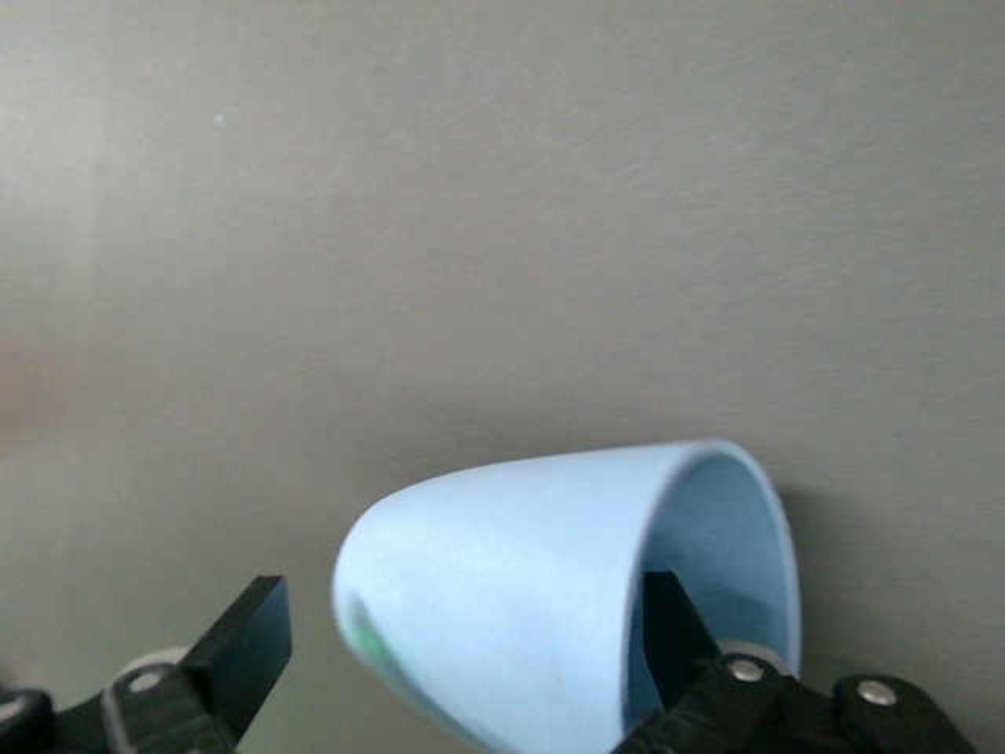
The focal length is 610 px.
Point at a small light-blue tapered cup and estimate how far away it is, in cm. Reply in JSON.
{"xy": [487, 585], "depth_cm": 11.8}
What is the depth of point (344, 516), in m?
0.25
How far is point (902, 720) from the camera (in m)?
0.09
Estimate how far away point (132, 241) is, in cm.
36.1
